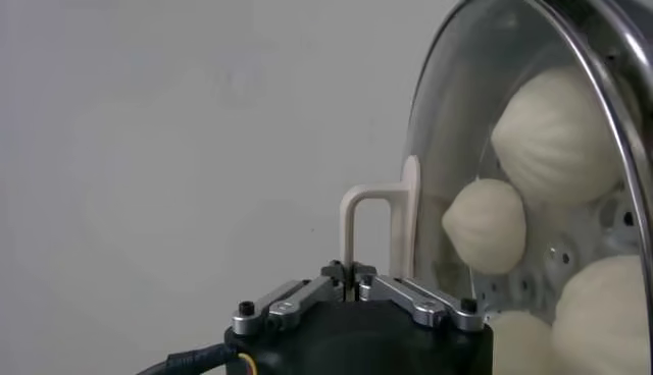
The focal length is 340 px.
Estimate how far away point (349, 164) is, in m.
0.51
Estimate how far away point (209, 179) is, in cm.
51.5
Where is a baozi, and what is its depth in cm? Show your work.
Location: (486, 225)
Edge pixels: (458, 194), (521, 257)
Apparent size = sqrt((521 - 458)^2 + (257 - 194)^2) = 89 px
True size ≈ 6.8 cm
Distance from the camera = focal length * true size / apparent size = 340 * 6.8 / 89 = 26.0 cm
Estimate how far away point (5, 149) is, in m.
0.50
